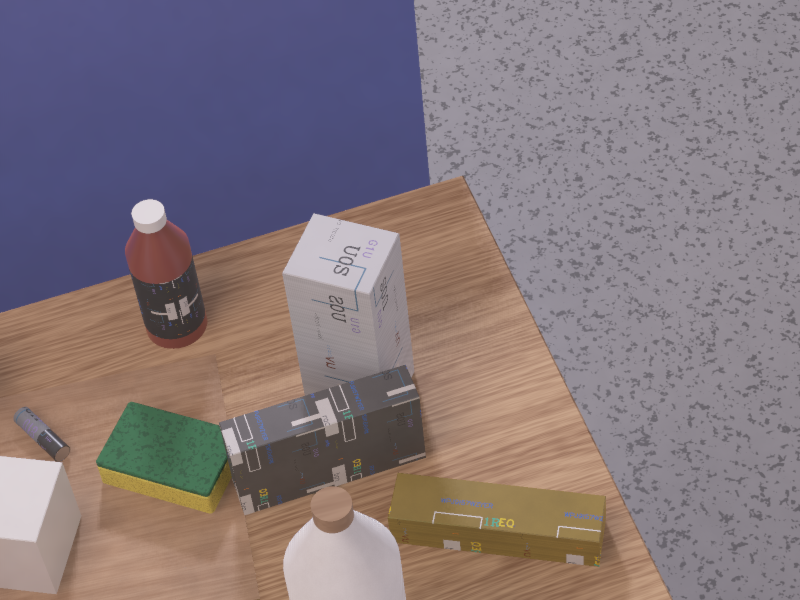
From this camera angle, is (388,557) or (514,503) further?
(514,503)

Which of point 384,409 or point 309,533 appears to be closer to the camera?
point 309,533

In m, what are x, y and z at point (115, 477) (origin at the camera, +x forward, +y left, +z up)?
(1.812, 0.259, -0.162)

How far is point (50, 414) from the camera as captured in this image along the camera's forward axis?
1886 millimetres

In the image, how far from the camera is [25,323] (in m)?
1.962

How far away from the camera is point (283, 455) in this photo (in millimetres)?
1749

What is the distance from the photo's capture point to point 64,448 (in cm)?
184.2

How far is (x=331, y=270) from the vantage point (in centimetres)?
171.3

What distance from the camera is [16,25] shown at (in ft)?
6.346

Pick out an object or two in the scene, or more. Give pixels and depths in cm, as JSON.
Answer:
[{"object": "sponge", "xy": [166, 457], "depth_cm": 180.3}, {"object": "bottle", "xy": [164, 278], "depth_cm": 184.8}]

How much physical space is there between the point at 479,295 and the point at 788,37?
4.802 feet

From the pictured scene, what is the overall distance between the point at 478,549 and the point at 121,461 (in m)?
0.334

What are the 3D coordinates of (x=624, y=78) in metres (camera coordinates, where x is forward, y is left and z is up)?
(3.199, -0.361, 0.356)

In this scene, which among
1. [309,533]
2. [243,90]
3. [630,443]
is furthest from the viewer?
[630,443]

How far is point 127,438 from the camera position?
1.820 m

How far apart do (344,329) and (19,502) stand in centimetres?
31.8

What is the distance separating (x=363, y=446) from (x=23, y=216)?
21.78 inches

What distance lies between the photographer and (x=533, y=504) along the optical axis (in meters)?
1.737
